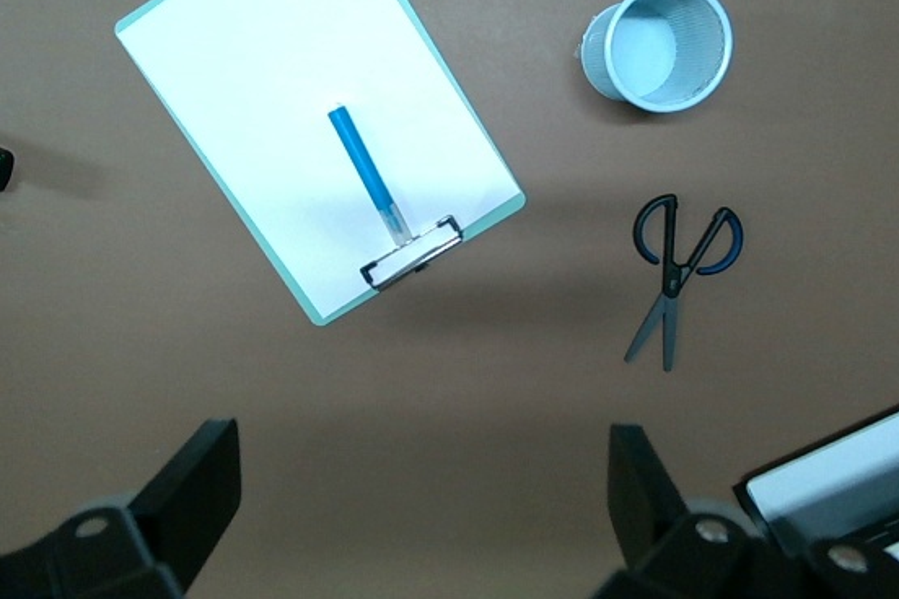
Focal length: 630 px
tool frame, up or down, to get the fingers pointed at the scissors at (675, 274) Down
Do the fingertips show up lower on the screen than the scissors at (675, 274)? Yes
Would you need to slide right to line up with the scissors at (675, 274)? Yes
